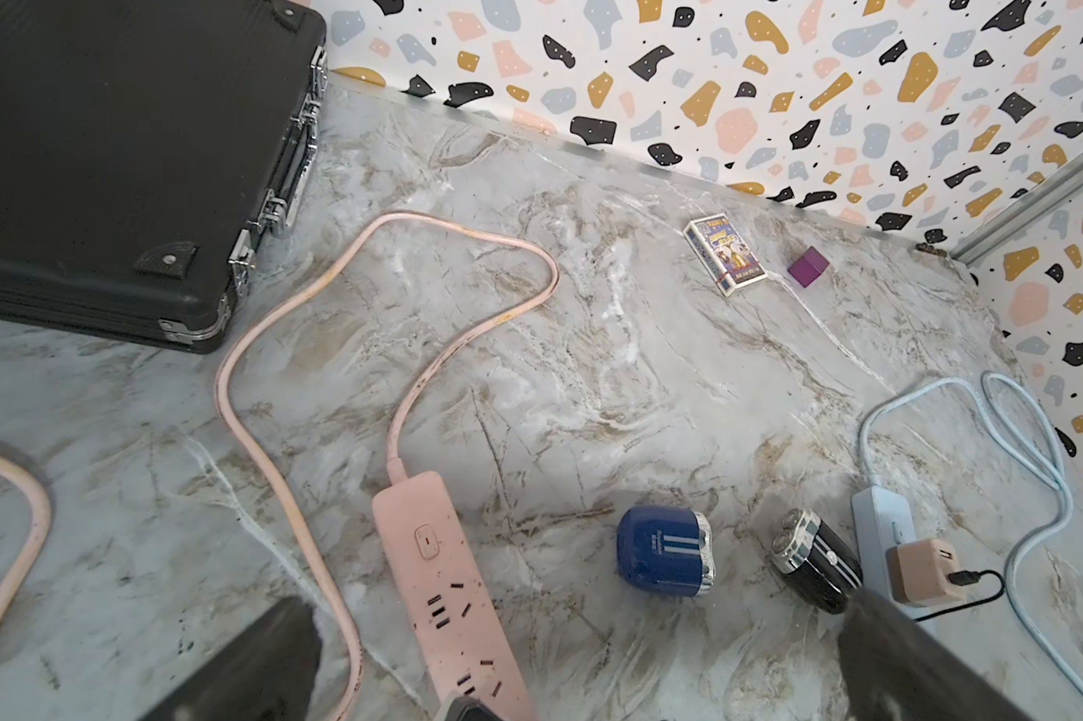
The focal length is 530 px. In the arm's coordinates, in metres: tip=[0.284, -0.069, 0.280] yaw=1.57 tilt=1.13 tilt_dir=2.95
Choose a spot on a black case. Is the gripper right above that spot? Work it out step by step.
Black case: at (57, 140)
Where the gripper would land: (396, 691)
Gap right in the picture ~ -0.251 m
Gap up in the picture ~ 0.249 m
Picture right, in the arm's axes = (cos(yaw), sin(yaw)) = (cos(1.57), sin(1.57)) = (0.001, 1.000)
Picture up, in the arm's axes = (-sin(yaw), cos(yaw)) = (-1.000, 0.001)
Move = gap right * picture right + gap up * picture up = -0.251 * (0.001, 1.000) + 0.249 * (-1.000, 0.001) = (-0.249, -0.251) m
Target = tip + move = (0.284, -0.069) + (-0.249, -0.251) = (0.035, -0.320) m
Length of the move = sqrt((-0.249)**2 + (-0.251)**2) = 0.354 m
Lined up (within 0.02 m)? 0.354 >= 0.02, so no
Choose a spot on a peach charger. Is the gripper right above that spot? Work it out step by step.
Peach charger: at (919, 572)
Where the gripper would land: (396, 691)
Gap right in the picture ~ 0.372 m
Gap up in the picture ~ 0.076 m
Picture right, in the arm's axes = (cos(yaw), sin(yaw)) = (cos(1.57), sin(1.57)) = (0.001, 1.000)
Picture up, in the arm's axes = (-sin(yaw), cos(yaw)) = (-1.000, 0.001)
Move = gap right * picture right + gap up * picture up = 0.372 * (0.001, 1.000) + 0.076 * (-1.000, 0.001) = (-0.076, 0.372) m
Target = tip + move = (0.284, -0.069) + (-0.076, 0.372) = (0.208, 0.303) m
Length of the move = sqrt((-0.076)**2 + 0.372**2) = 0.380 m
Lined up (within 0.02 m)? 0.380 >= 0.02, so no
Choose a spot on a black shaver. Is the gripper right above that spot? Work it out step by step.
Black shaver: at (812, 565)
Where the gripper would land: (396, 691)
Gap right in the picture ~ 0.292 m
Gap up in the picture ~ 0.080 m
Picture right, in the arm's axes = (cos(yaw), sin(yaw)) = (cos(1.57), sin(1.57)) = (0.001, 1.000)
Picture up, in the arm's axes = (-sin(yaw), cos(yaw)) = (-1.000, 0.001)
Move = gap right * picture right + gap up * picture up = 0.292 * (0.001, 1.000) + 0.080 * (-1.000, 0.001) = (-0.080, 0.292) m
Target = tip + move = (0.284, -0.069) + (-0.080, 0.292) = (0.204, 0.223) m
Length of the move = sqrt((-0.080)**2 + 0.292**2) = 0.303 m
Lined up (within 0.02 m)? 0.303 >= 0.02, so no
